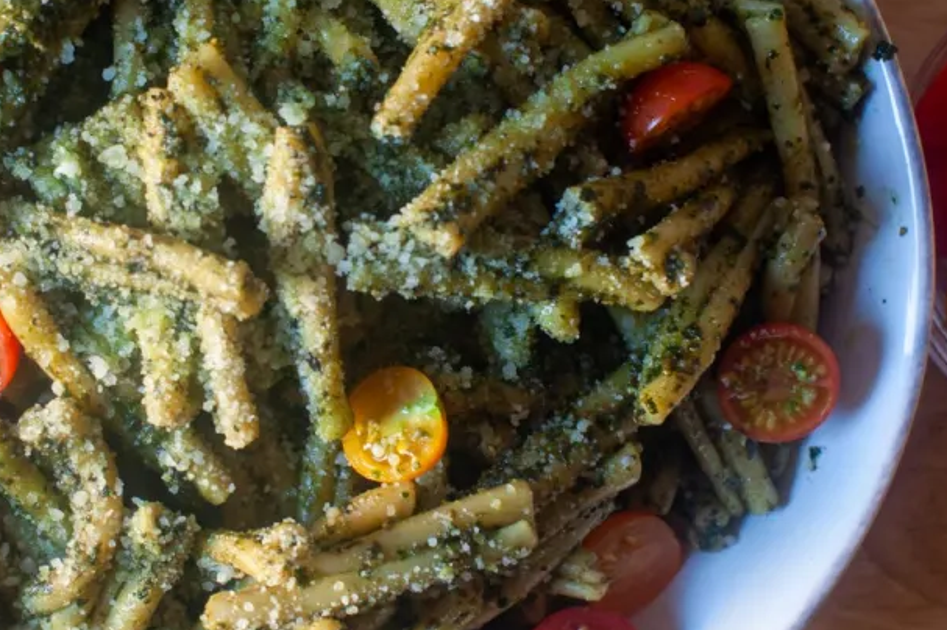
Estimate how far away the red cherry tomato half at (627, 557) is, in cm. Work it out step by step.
Edge pixels: (629, 509), (629, 617)
Real size ≈ 2.2 cm
Size in the image = 617 - 509 = 108 px
Focal length ≈ 2540 px
Distance from the camera = focal length × real size / size in the image = 2540 × 2.2 / 108 = 51.7 cm
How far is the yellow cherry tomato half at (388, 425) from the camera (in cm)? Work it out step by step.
Edge pixels: (392, 366), (392, 484)
Real size ≈ 2.3 cm
Size in the image = 484 - 366 = 118 px
Distance from the camera = focal length × real size / size in the image = 2540 × 2.3 / 118 = 49.5 cm
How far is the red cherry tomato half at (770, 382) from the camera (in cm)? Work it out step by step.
Edge pixels: (717, 382), (840, 382)
Real size ≈ 2.5 cm
Size in the image = 840 - 717 = 123 px
Distance from the camera = focal length × real size / size in the image = 2540 × 2.5 / 123 = 51.6 cm
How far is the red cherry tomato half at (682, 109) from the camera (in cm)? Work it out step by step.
Edge pixels: (625, 143), (728, 74)
Real size ≈ 2.4 cm
Size in the image = √((728 - 625)² + (143 - 74)²) = 124 px
Distance from the camera = focal length × real size / size in the image = 2540 × 2.4 / 124 = 49.2 cm
